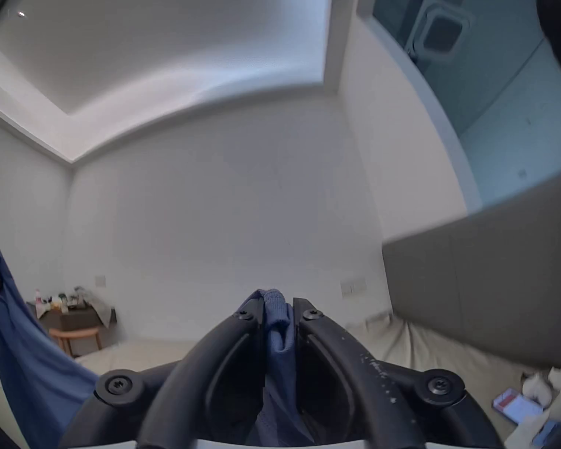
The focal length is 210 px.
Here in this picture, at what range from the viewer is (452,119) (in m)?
3.08

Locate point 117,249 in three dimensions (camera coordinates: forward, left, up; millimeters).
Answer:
(1527, 1471, -256)

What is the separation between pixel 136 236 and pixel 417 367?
204.8 cm

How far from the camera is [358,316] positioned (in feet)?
4.32

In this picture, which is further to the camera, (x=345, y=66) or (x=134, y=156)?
(x=134, y=156)

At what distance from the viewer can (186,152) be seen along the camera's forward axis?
5.404ft

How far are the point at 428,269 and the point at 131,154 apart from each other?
2544 mm

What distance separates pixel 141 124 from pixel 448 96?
5.29 meters

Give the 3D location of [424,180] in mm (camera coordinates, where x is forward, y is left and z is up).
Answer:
(826, -681, 197)

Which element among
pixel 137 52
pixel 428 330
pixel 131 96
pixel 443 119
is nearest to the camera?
pixel 443 119

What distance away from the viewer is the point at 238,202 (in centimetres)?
153.1

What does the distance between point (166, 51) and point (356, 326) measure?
8.407 ft

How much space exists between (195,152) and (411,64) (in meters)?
1.69

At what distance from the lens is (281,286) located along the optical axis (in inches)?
55.04

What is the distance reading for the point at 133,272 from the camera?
147.9 centimetres

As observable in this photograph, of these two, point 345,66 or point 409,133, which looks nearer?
point 409,133

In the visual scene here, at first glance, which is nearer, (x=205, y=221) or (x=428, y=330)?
(x=428, y=330)

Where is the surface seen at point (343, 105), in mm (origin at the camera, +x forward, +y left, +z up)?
(1585, -555, 1037)

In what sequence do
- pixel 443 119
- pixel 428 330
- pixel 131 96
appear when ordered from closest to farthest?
1. pixel 443 119
2. pixel 428 330
3. pixel 131 96

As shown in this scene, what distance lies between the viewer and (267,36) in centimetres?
128.3

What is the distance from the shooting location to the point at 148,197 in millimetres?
1594

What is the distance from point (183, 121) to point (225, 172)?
0.74 m

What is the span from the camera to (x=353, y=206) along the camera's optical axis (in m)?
1.47
